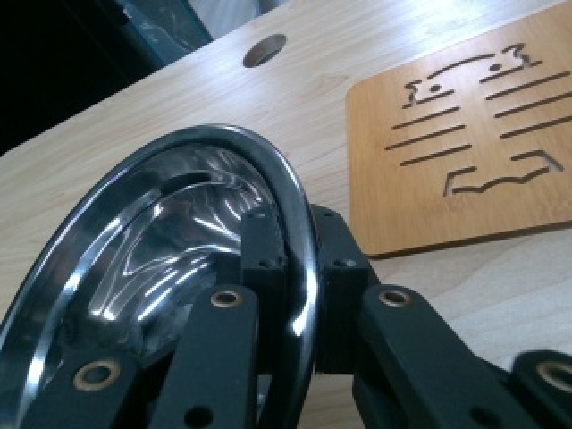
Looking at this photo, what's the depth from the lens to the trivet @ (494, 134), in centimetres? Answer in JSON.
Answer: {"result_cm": 19.9}
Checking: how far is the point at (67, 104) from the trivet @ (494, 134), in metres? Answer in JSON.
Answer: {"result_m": 1.467}
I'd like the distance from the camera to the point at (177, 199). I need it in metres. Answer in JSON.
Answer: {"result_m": 0.168}
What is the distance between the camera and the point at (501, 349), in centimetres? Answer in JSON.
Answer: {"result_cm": 14.8}
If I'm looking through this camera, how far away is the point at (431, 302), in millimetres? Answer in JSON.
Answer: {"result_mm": 169}
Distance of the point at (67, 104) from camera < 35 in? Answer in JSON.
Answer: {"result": false}
